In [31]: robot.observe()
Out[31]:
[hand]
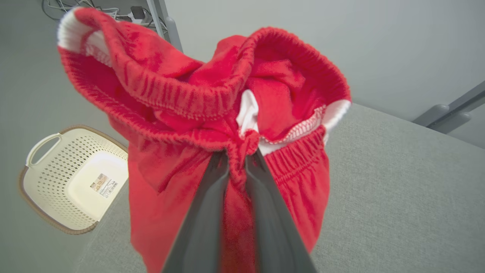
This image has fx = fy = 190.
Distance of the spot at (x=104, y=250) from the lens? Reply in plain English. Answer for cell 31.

Looking through the camera, the spot at (x=104, y=250) is about 23.7 cm away.

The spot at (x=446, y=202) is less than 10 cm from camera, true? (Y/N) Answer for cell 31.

N

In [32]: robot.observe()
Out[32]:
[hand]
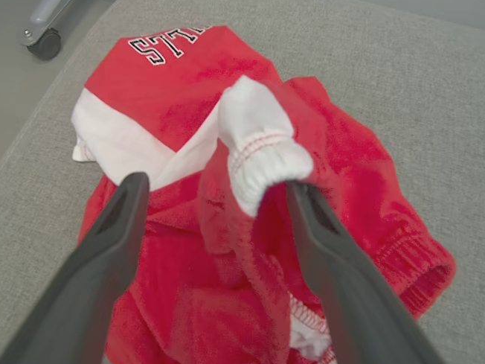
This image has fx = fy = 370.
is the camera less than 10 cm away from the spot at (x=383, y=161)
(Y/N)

N

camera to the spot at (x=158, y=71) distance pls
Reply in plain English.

Looking through the camera, the spot at (x=158, y=71) is about 21.0 cm away.

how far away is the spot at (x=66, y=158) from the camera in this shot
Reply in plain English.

The distance from the camera to the spot at (x=66, y=158) comes out to 23.8 cm.

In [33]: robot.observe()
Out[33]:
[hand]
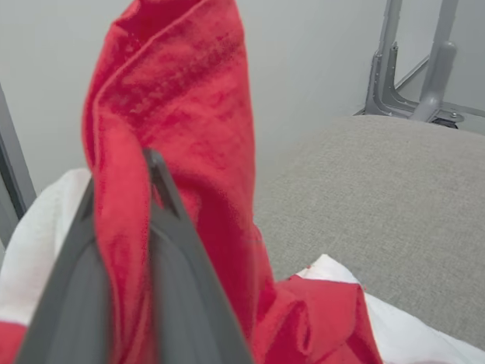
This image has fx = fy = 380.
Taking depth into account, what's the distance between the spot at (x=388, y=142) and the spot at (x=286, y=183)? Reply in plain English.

In the real scene, the spot at (x=388, y=142) and the spot at (x=286, y=183) are separated by 13.8 cm, point to point.

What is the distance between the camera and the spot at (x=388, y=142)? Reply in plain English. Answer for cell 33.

The spot at (x=388, y=142) has a depth from the camera of 48.2 cm.

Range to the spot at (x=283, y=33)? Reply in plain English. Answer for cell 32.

The depth at the spot at (x=283, y=33) is 27.7 cm.

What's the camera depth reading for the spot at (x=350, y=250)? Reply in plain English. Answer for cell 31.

The spot at (x=350, y=250) lies at roughly 21.6 cm from the camera.

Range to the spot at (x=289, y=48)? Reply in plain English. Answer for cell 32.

By my estimate, the spot at (x=289, y=48) is 26.9 cm from the camera.

